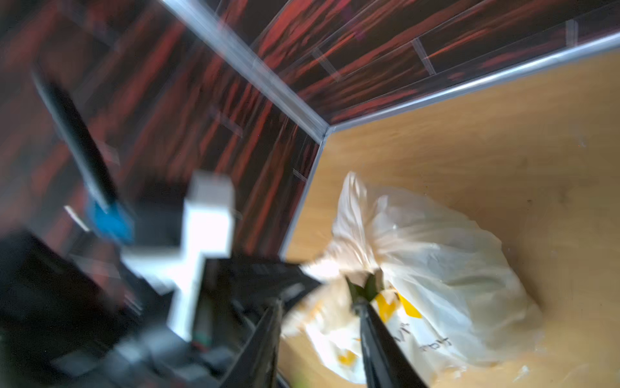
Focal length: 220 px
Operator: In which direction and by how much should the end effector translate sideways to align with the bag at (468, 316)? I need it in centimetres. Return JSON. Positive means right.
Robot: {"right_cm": 11.3}
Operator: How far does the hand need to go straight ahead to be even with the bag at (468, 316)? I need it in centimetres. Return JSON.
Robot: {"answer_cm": 4.9}
